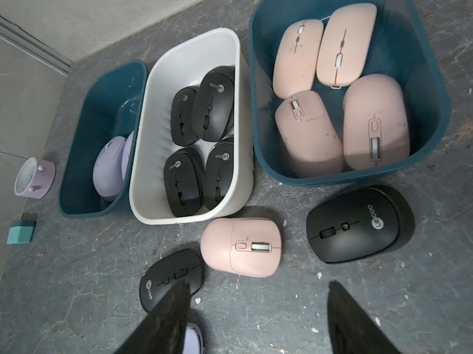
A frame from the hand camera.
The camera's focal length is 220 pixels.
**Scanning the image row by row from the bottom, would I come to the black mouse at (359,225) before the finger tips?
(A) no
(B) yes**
A

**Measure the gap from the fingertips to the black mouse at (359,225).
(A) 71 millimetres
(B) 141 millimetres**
B

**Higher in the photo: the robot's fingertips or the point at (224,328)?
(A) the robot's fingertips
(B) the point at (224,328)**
A

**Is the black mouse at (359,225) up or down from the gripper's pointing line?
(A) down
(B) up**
A

